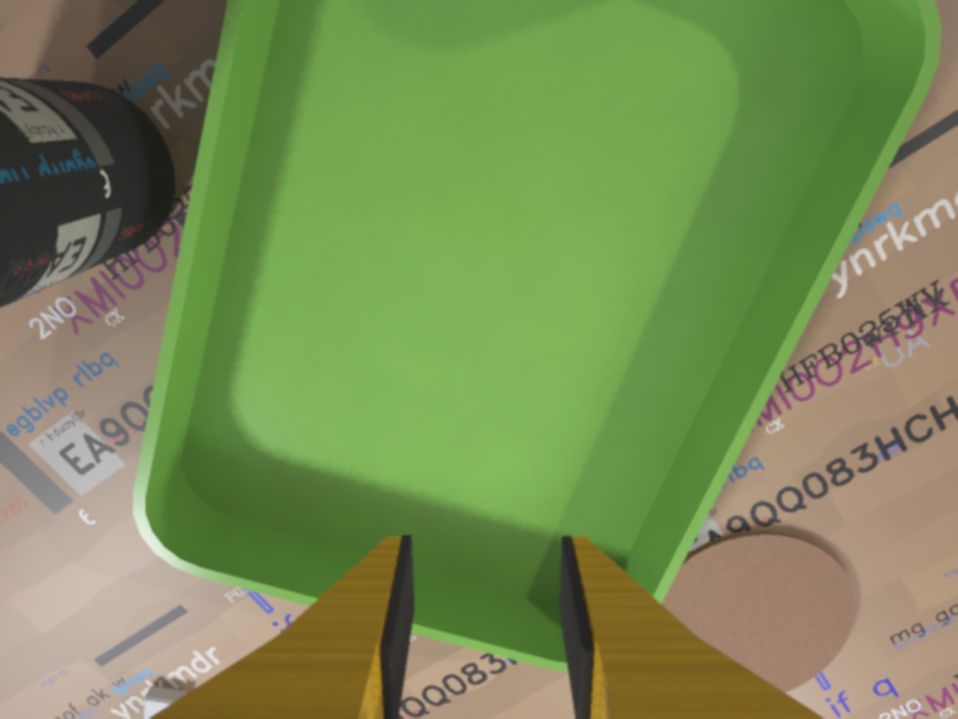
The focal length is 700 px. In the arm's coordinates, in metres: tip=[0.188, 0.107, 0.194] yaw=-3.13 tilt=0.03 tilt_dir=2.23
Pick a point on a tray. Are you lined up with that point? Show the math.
Tray: pixel (503, 283)
Going straight down, the gripper lands at: (479, 302)
Error right in the image ≈ 0.011 m
Error up in the image ≈ 0.008 m
Image right, in the arm's axes = (cos(yaw), sin(yaw)) = (cos(-3.13), sin(-3.13)) = (-1.000, -0.012)
Image up, in the arm's axes = (-sin(yaw), cos(yaw)) = (0.012, -1.000)
Move = error right * image right + error up * image up = 0.011 * (-1.000, -0.012) + 0.008 * (0.012, -1.000) = (-0.011, -0.008) m
Target = tip + move = (0.188, 0.107) + (-0.011, -0.008) = (0.177, 0.099) m
Length of the move = sqrt((-0.011)^2 + (-0.008)^2) = 0.014 m
Lined up (within 0.02 m)? 0.014 < 0.02, so yes
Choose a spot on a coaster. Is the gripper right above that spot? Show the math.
Coaster: pixel (767, 602)
Going straight down, the gripper lands at: (479, 302)
Error right in the image ≈ 0.143 m
Error up in the image ≈ -0.157 m
Image right, in the arm's axes = (cos(yaw), sin(yaw)) = (cos(-3.13), sin(-3.13)) = (-1.000, -0.012)
Image up, in the arm's axes = (-sin(yaw), cos(yaw)) = (0.012, -1.000)
Move = error right * image right + error up * image up = 0.143 * (-1.000, -0.012) + (-0.157) * (0.012, -1.000) = (-0.145, 0.155) m
Target = tip + move = (0.188, 0.107) + (-0.145, 0.155) = (0.043, 0.262) m
Length of the move = sqrt((-0.145)^2 + 0.155^2) = 0.212 m
Lined up (within 0.02 m)? 0.212 >= 0.02, so no
